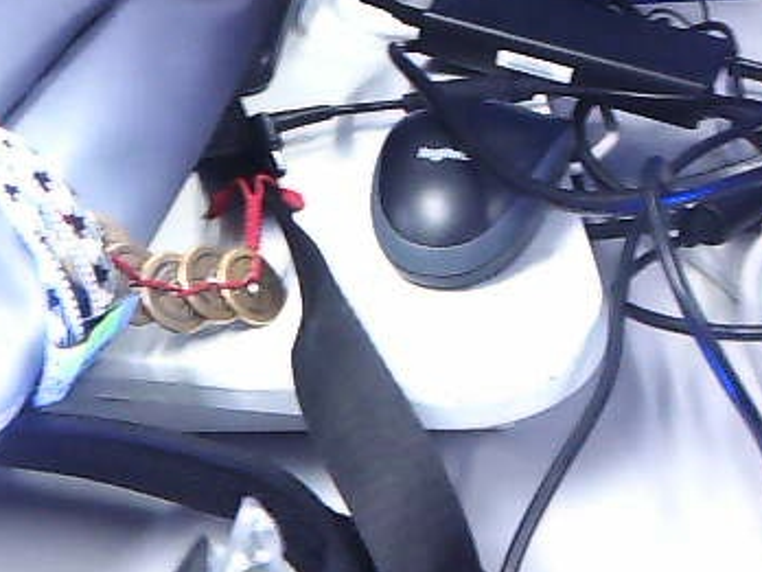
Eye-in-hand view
tool tip to the dark mouse at (447, 211): 24.2 cm
